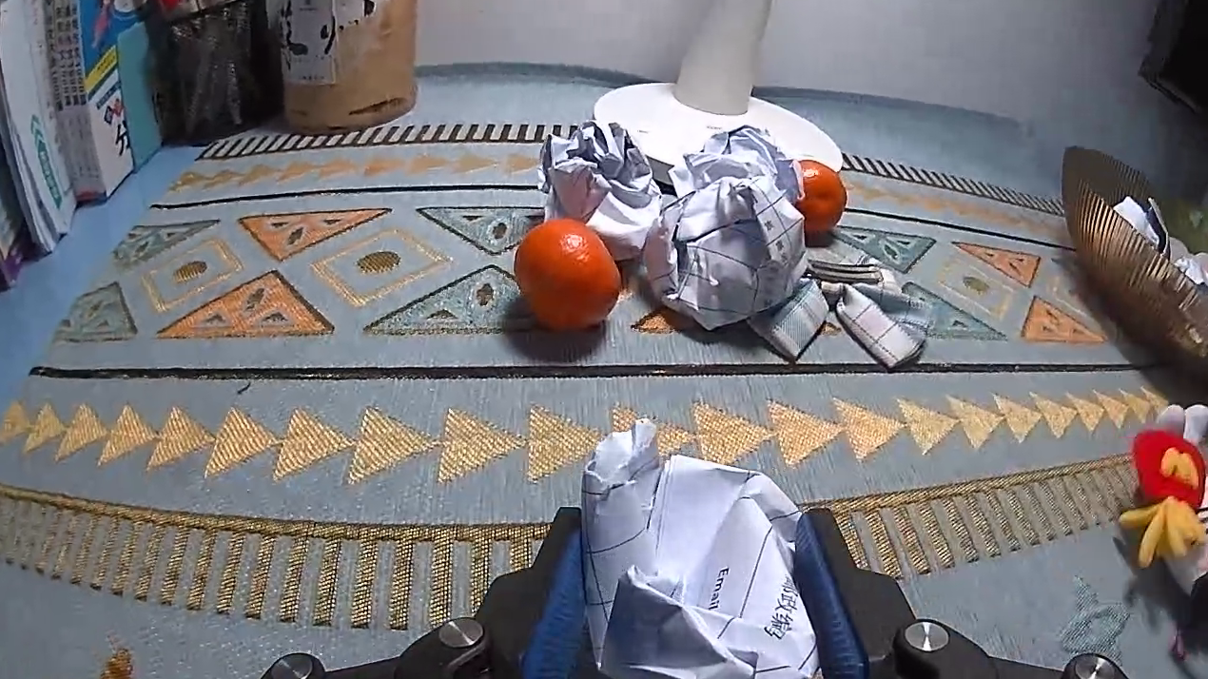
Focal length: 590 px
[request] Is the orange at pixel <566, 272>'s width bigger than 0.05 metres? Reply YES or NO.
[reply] NO.
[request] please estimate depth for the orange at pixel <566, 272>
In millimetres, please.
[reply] 185
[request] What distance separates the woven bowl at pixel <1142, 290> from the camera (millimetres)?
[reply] 254
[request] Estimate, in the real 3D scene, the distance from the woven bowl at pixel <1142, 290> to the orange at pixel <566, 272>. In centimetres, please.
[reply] 30.4
